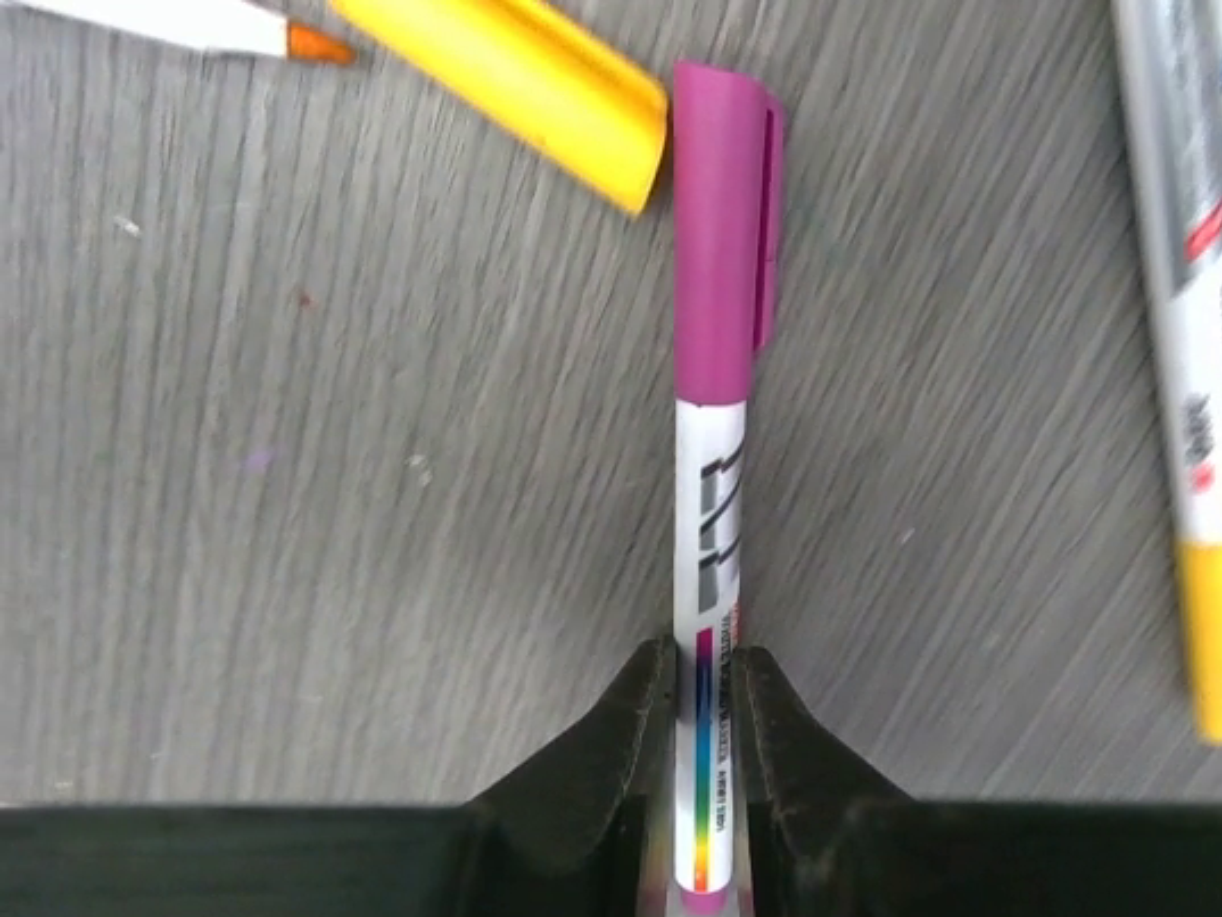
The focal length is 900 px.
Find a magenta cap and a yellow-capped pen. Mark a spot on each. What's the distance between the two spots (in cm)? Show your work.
Magenta cap: at (724, 114), depth: about 10.3 cm
Yellow-capped pen: at (1166, 39), depth: about 10.7 cm
Gap across the image: about 5.5 cm
Depth gap = 10.7 - 10.3 = 0.4 cm
Total distance = sqrt(gap across the image^2 + depth gap^2) = sqrt(5.5^2 + 0.4^2) = 5.5 cm
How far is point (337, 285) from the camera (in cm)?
12.1
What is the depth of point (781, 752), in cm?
9.4
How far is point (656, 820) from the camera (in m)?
0.096
